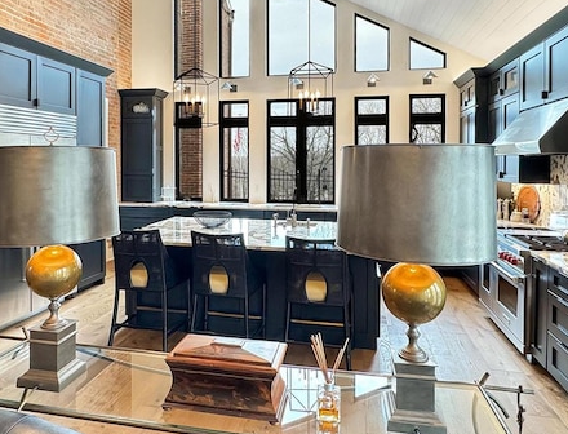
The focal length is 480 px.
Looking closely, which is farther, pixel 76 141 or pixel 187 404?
pixel 76 141

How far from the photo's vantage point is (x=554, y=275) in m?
3.33

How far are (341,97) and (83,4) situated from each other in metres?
3.99

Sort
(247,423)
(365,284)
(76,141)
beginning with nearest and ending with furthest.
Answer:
1. (247,423)
2. (365,284)
3. (76,141)

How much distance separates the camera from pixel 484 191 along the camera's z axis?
4.09 feet

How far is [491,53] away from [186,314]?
5.42 m

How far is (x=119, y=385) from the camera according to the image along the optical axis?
1749mm

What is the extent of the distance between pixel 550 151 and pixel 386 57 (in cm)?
419

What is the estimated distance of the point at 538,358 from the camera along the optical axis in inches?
143

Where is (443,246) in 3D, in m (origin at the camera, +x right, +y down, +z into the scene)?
(0.39, 0.07, 1.20)

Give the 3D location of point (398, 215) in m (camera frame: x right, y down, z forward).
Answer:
(0.28, 0.00, 1.21)

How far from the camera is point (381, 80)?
771 cm

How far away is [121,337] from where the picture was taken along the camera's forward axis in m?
4.12

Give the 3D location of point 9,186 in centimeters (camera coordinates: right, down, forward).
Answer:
(-87, -10, 149)

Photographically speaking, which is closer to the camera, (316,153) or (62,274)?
(62,274)

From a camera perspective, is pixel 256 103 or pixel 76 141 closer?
pixel 76 141

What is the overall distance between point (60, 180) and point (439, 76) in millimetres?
7046

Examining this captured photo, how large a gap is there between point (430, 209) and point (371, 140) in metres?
6.89

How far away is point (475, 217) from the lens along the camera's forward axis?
4.03 ft

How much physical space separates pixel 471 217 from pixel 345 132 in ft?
22.3

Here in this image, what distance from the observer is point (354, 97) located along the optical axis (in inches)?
308

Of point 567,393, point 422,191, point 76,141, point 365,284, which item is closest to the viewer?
point 422,191

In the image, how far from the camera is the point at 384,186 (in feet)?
4.01
